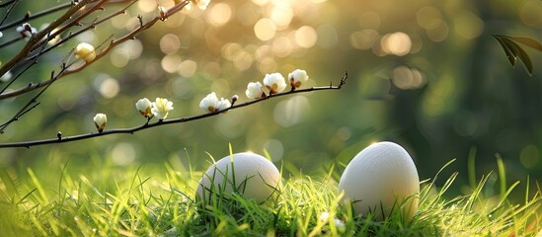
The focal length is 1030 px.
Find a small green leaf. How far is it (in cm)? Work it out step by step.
Position in the image: (522, 56)
Edge pixels: (506, 39), (532, 71)
Size in the image = √((532 - 506)² + (71 - 39)²) = 41 px
Physical size ≈ 2.5 cm
Distance = focal length × physical size / size in the image = 1030 × 2.5 / 41 = 62.8 cm
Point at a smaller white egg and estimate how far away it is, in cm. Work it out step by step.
Position in the image: (244, 177)
Edge pixels: (199, 180), (279, 174)
Size in the image = √((279 - 199)² + (180 - 174)²) = 80 px
Physical size ≈ 5.2 cm
Distance = focal length × physical size / size in the image = 1030 × 5.2 / 80 = 67.0 cm
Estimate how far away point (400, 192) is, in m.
0.647
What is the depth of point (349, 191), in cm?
65.2
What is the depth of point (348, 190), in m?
0.652
